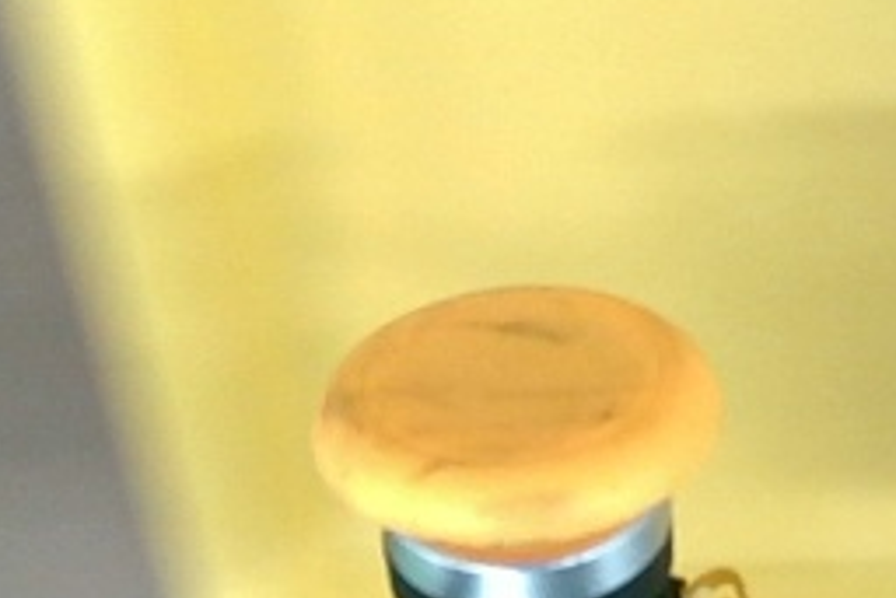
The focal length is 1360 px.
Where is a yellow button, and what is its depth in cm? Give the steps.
Pixel: (509, 424)
Edge pixels: (316, 424), (715, 424)
Span in pixels = 715 − 316 = 399 px
Physical span ≈ 3.8 cm
Depth = focal length × physical span ÷ span in pixels = 1360 × 3.8 ÷ 399 = 13.0 cm
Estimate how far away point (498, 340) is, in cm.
13.8
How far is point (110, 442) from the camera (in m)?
0.27
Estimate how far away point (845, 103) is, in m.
0.24
